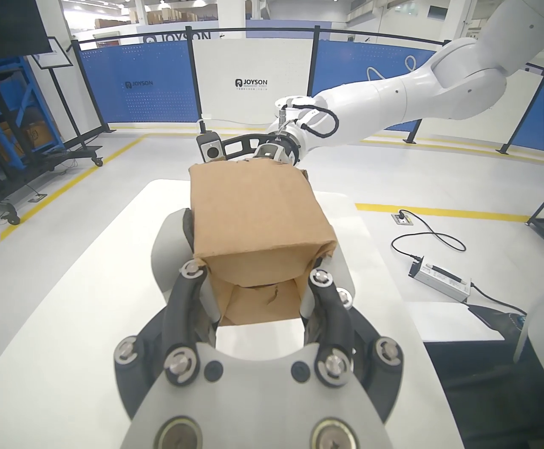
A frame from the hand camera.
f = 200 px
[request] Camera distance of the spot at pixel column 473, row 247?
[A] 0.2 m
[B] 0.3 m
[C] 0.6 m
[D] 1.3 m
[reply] D
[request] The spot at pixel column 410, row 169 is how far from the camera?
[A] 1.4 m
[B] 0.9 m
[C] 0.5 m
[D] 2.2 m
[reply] D
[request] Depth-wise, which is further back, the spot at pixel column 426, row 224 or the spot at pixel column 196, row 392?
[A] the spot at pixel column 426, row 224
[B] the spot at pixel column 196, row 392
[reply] A
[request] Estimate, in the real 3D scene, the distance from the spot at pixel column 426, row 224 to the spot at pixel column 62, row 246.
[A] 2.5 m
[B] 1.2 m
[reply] A
